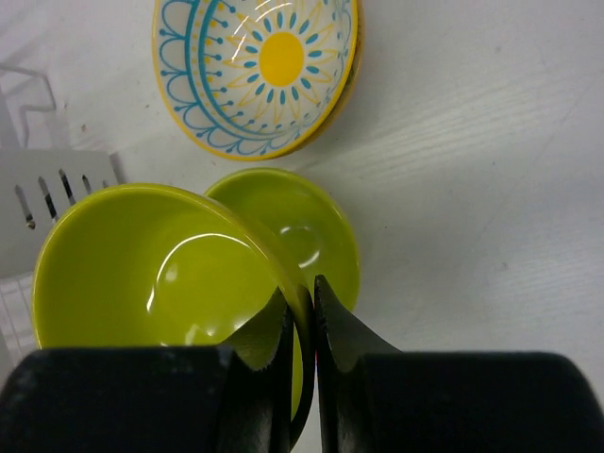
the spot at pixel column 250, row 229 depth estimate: 0.121 m
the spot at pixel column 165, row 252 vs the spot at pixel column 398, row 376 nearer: The spot at pixel column 398, row 376
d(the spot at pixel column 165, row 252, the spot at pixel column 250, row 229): 0.072 m
